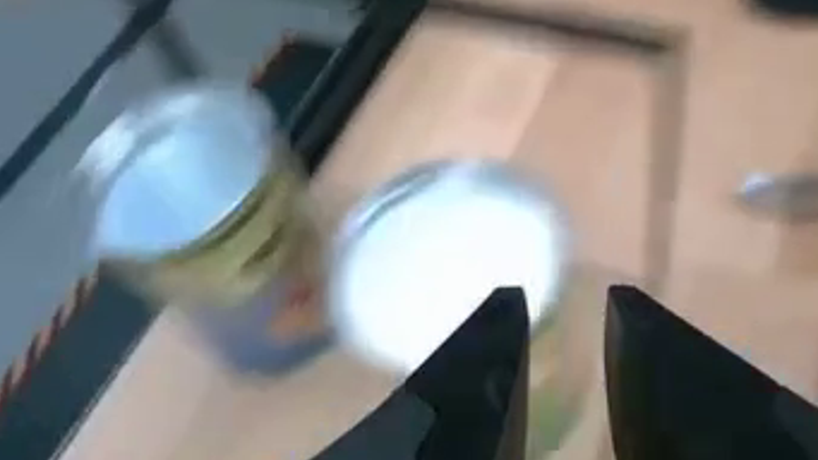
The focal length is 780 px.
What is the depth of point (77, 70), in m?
1.838
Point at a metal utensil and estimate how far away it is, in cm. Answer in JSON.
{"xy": [804, 195], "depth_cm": 36.8}
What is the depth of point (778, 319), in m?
0.341
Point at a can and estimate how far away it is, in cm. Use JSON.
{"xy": [190, 171], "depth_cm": 24.6}
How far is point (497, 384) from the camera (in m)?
0.075
